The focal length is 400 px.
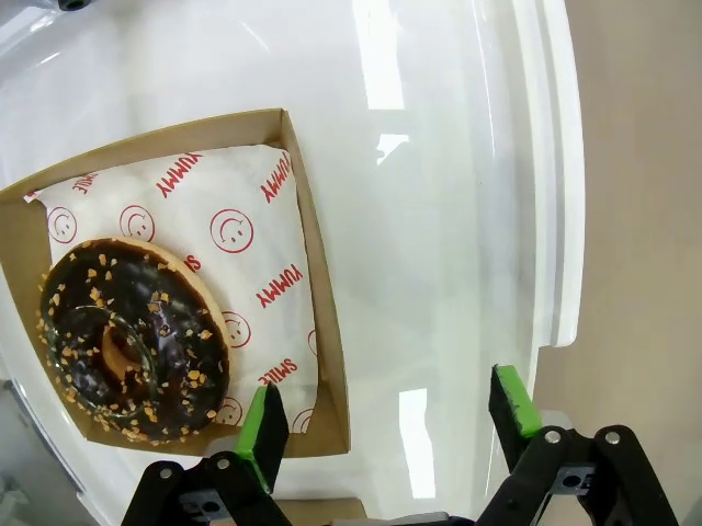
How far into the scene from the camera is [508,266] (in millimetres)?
151

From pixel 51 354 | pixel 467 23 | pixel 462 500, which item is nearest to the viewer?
pixel 467 23

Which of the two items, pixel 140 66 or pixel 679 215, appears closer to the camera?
pixel 140 66

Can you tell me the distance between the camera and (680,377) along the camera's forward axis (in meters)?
0.179

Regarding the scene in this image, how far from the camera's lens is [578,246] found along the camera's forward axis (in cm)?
12.2

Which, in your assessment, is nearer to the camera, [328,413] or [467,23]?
[467,23]

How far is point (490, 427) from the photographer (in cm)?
18.2

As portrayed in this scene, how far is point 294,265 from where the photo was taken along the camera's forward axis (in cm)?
15.3

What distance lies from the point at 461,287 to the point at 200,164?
4.40 inches

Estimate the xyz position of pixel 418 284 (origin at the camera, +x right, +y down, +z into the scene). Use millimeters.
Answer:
(28, 7, 156)

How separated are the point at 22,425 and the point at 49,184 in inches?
6.16

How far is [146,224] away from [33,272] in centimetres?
7.3

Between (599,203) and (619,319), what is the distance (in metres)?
0.063

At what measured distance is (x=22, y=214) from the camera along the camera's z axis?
13.7 cm

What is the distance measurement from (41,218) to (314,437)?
162 millimetres

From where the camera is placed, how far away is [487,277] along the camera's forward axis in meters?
0.154

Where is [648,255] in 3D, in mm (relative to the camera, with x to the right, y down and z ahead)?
(144, -6, 153)

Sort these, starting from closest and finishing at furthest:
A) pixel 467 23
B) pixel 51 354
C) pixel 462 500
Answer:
pixel 467 23, pixel 51 354, pixel 462 500

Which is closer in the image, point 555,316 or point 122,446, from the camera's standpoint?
point 555,316

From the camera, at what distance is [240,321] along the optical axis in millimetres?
162

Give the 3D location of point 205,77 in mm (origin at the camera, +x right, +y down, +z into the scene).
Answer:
(-52, -69, 127)

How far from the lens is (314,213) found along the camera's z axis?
0.444 ft

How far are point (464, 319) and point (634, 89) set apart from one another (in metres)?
0.129
